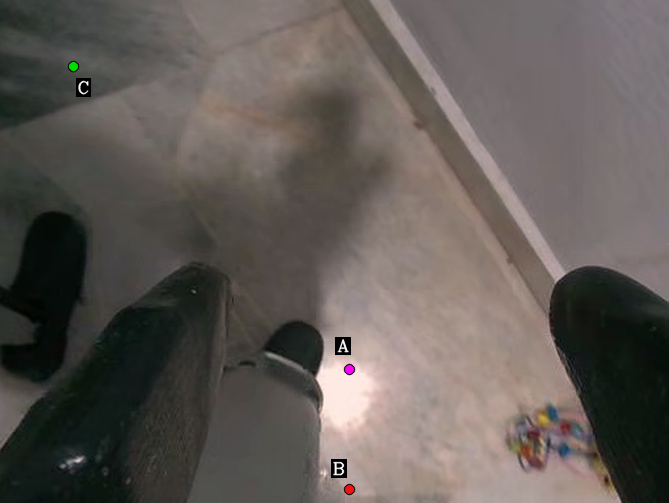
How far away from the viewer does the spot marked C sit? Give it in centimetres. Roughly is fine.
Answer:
Somewhere near 68 cm.
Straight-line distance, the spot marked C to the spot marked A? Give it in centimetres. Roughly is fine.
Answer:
Straight line: 52 cm.
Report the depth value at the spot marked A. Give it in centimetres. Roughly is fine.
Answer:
That's 65 cm.
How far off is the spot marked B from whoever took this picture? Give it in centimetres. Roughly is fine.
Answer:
About 64 cm from the camera.
